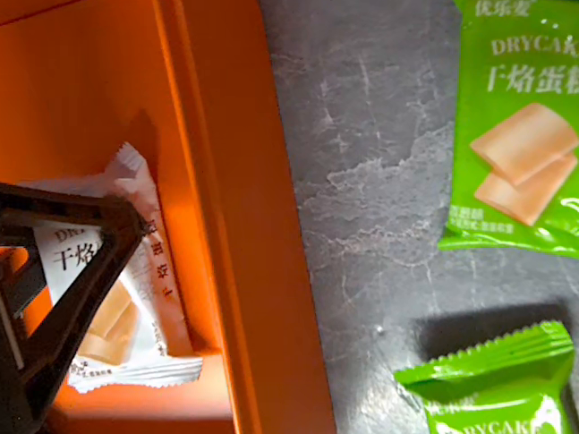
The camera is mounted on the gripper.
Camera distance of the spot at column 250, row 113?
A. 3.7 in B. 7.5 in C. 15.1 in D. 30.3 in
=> B.
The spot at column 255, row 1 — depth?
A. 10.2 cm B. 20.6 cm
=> B.
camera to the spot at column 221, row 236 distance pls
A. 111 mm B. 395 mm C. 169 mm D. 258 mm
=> C.
